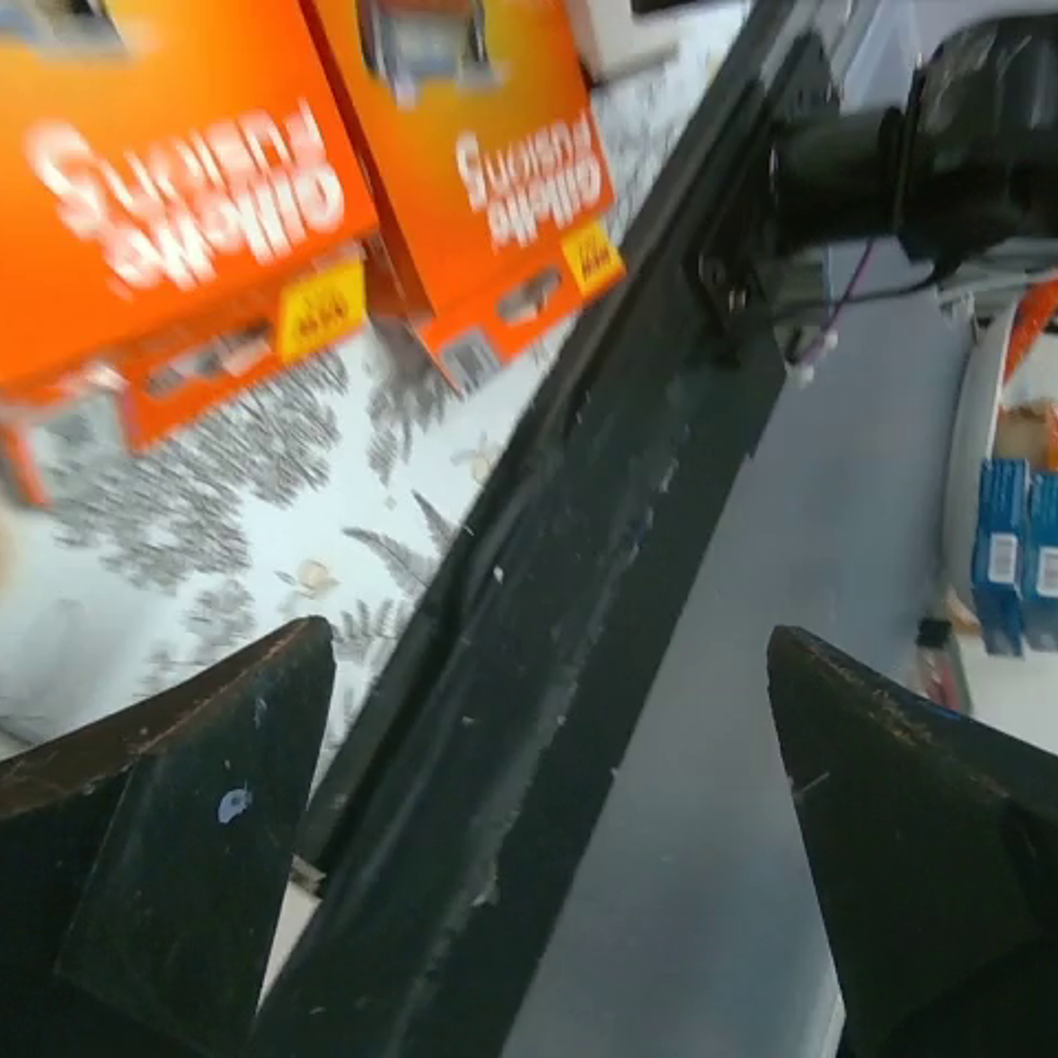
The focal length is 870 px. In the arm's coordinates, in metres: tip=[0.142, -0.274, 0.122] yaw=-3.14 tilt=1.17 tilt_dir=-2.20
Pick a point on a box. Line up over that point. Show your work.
Box: at (120, 203)
Going straight down, the gripper lands at: (207, 599)
Gap right in the picture ≈ -0.034 m
Gap up in the picture ≈ 0.081 m
Picture right, in the arm's axes = (cos(yaw), sin(yaw)) = (cos(-3.14), sin(-3.14)) = (-1.000, -0.002)
Picture up, in the arm's axes = (-sin(yaw), cos(yaw)) = (0.002, -1.000)
Move = gap right × picture right + gap up × picture up = -0.034 × (-1.000, -0.002) + 0.081 × (0.002, -1.000) = (0.034, -0.081) m
Target = tip + move = (0.142, -0.274) + (0.034, -0.081) = (0.176, -0.355) m
Distance to move = √(0.034² + (-0.081)²) = 0.088 m
Lined up to begin with (within 0.02 m)? 0.088 ≥ 0.02, so no
